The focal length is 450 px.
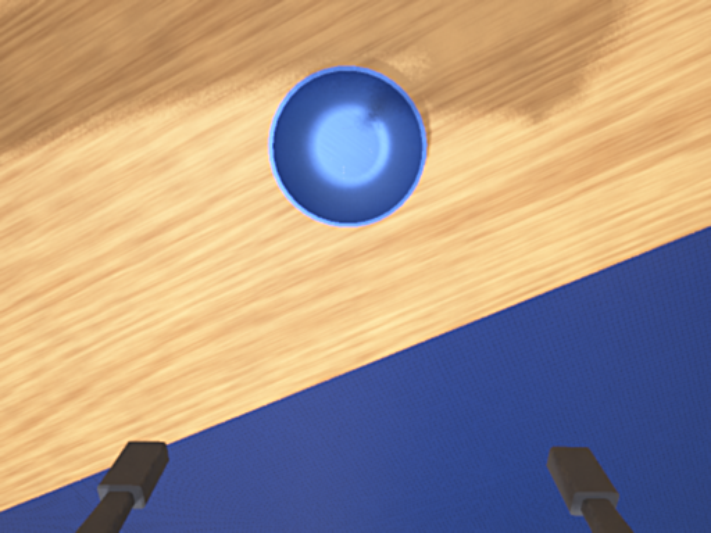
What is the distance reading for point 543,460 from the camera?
1471 mm

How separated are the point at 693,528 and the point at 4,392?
2.077m

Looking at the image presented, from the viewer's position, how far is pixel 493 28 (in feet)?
1.111

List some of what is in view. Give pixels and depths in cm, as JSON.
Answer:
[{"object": "bowl", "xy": [347, 146], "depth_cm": 36.9}]

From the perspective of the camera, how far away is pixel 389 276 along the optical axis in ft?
1.375

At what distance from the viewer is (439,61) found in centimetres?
34.8

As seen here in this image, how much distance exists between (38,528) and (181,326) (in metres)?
1.739

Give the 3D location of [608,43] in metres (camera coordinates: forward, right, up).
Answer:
(0.342, 0.192, 0.169)

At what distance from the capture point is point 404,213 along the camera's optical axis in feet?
1.296

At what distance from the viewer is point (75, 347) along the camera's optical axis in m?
0.451

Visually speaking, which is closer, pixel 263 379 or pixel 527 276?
pixel 527 276

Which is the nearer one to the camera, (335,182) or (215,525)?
(335,182)

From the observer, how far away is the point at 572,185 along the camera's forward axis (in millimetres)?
385

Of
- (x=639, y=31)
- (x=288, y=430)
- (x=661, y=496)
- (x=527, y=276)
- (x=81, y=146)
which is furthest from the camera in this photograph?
(x=661, y=496)

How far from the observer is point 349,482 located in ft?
4.961

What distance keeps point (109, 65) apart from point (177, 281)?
0.185 meters

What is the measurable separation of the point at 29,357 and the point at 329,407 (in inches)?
40.33

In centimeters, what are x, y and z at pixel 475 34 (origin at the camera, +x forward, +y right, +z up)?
(34.0, 9.0, 17.5)
